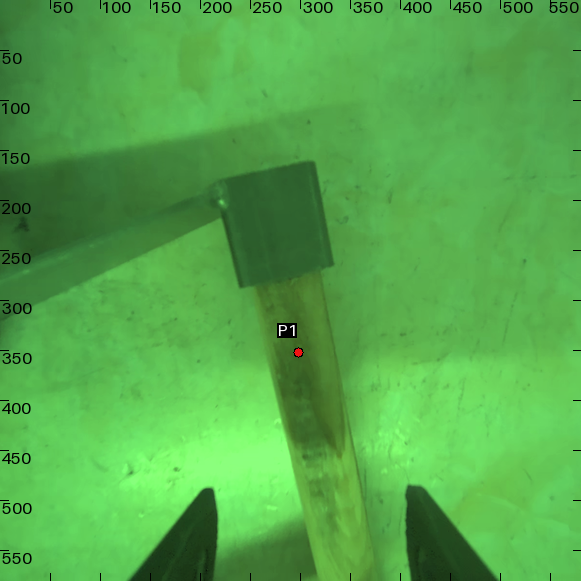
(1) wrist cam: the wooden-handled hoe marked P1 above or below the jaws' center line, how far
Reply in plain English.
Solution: Shift 2.8cm up to line up.
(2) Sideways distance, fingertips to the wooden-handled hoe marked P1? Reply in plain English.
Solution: Estimate: 0.6cm left.
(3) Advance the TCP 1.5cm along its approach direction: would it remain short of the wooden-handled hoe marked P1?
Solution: yep
